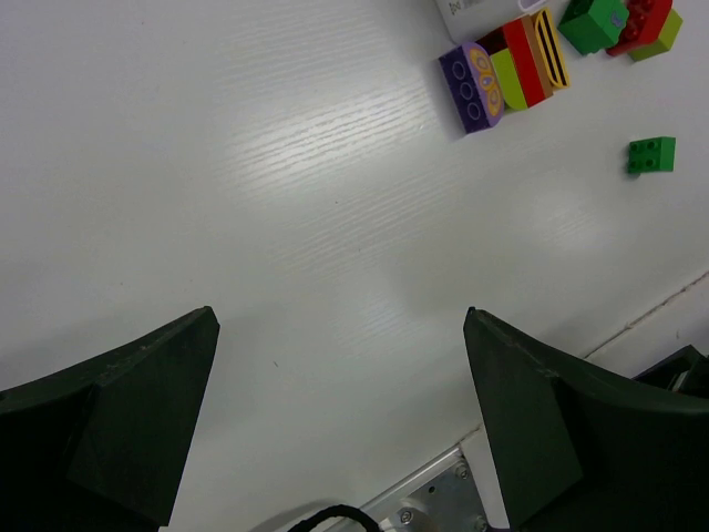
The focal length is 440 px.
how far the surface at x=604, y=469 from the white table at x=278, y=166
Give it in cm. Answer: Around 27 cm, point to point.
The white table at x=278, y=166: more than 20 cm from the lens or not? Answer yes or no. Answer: Yes.
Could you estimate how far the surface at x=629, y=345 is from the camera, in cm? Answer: Somewhere near 44 cm.
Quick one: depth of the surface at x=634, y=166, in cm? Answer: Maybe 42 cm.
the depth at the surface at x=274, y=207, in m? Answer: Depth: 0.30 m.
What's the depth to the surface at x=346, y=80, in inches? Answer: 12 in.
